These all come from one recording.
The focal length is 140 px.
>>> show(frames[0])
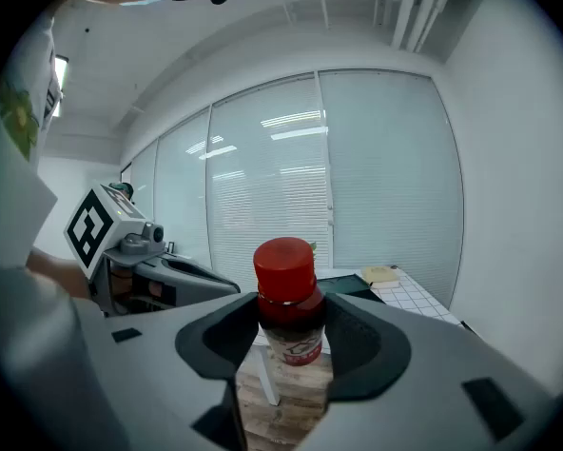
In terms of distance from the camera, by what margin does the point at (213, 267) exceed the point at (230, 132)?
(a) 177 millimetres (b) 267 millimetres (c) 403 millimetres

(a)

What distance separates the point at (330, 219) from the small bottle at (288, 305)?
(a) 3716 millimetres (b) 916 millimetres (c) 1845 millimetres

(b)

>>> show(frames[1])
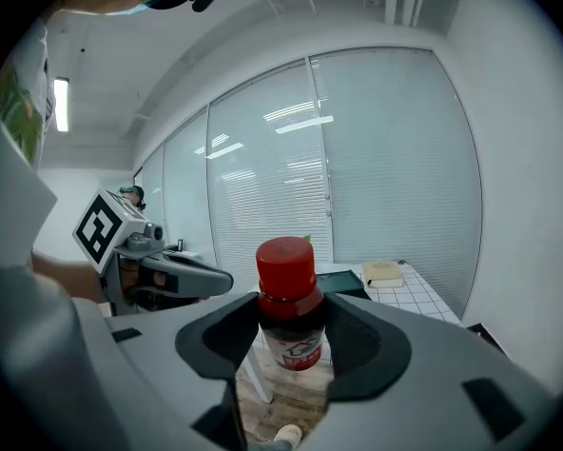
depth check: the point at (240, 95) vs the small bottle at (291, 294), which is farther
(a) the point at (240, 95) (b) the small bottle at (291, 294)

(a)

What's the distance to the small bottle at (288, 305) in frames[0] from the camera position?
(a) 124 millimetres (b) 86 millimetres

(b)

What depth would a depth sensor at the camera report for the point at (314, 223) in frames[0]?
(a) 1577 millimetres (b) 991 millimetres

(b)

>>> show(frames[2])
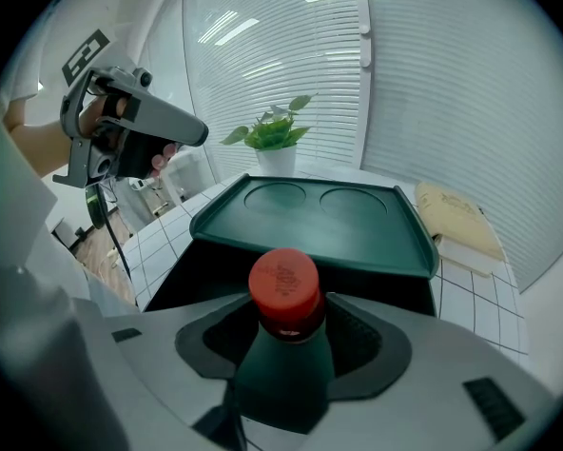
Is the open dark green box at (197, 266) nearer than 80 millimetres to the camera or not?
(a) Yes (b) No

(b)

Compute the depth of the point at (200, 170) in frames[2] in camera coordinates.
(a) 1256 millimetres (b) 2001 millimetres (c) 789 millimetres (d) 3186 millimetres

(a)

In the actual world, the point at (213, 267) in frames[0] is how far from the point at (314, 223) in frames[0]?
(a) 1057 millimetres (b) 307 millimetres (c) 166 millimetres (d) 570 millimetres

(a)

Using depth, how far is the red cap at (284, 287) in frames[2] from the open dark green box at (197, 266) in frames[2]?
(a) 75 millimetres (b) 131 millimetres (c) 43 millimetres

(b)

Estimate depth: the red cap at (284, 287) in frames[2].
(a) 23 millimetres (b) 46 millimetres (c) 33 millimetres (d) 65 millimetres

(d)

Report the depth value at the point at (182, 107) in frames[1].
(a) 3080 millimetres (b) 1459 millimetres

(b)

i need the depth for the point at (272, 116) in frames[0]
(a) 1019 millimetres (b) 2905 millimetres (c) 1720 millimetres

(a)

